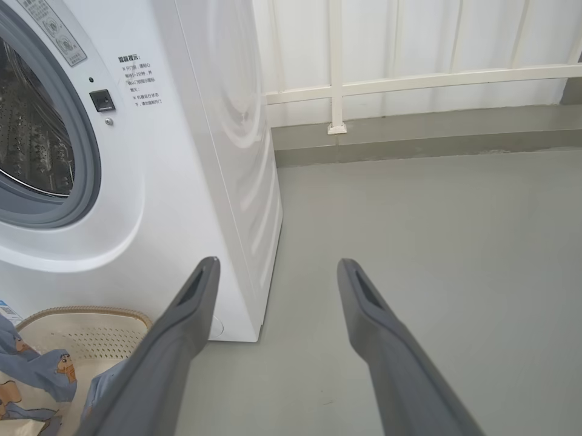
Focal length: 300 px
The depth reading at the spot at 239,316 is forty-eight centimetres.
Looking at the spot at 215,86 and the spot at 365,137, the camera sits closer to the spot at 215,86.
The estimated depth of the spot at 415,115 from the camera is one hundred twenty centimetres.
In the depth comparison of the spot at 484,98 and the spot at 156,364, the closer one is the spot at 156,364.
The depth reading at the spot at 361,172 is one hundred three centimetres.
